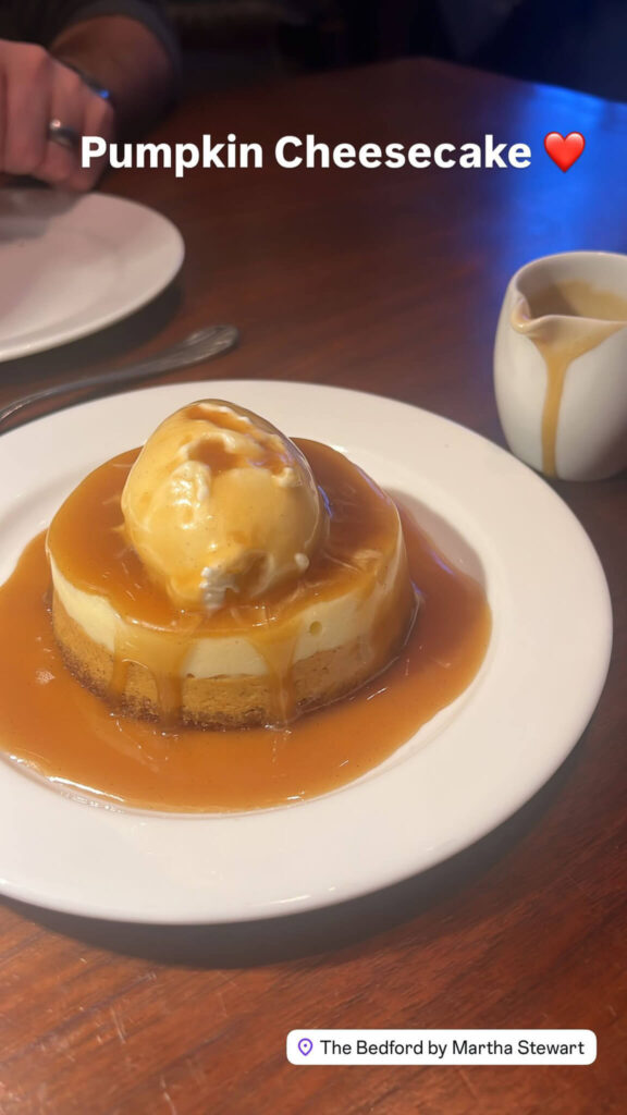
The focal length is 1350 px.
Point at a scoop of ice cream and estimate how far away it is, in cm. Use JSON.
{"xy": [220, 506], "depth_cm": 36.3}
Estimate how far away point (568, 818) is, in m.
0.343
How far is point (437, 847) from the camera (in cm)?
31.5
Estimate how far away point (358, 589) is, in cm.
37.5
